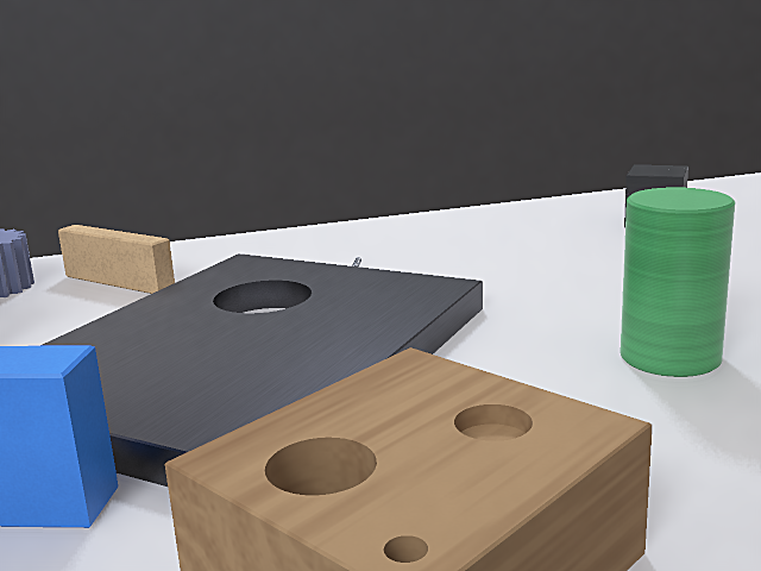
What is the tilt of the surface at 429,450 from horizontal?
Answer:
0°
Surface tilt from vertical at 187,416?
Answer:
90°
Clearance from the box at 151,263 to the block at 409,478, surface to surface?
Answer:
17.9 cm
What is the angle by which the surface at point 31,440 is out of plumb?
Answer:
0°
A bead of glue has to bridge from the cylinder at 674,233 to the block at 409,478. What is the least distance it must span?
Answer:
8.5 cm
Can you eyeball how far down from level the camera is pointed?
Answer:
19°
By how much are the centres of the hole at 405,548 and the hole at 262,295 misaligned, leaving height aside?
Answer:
19.8 cm
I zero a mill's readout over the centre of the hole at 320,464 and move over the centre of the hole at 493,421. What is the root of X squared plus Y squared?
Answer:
3.9 cm
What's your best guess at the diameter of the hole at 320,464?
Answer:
2.2 cm
